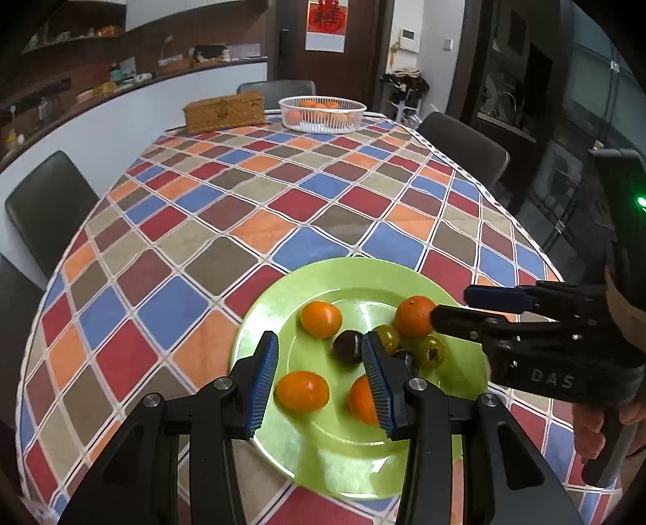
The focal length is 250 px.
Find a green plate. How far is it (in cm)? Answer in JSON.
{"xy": [333, 454], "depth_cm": 14.1}
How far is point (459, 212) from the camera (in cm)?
38.3
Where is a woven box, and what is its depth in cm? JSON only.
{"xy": [227, 112], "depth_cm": 59.4}
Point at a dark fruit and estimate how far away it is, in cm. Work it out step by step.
Pixel: (346, 347)
Opposite edges: (346, 366), (347, 330)
Span in pixels = √((347 − 346)² + (366 − 330)²) = 36 px
Actual span ≈ 2.9 cm
Depth = focal length × actual span ÷ span in pixels = 250 × 2.9 ÷ 36 = 20.1 cm
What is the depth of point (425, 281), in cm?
24.2
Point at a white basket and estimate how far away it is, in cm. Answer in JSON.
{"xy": [339, 121], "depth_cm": 56.2}
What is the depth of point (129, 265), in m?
0.258
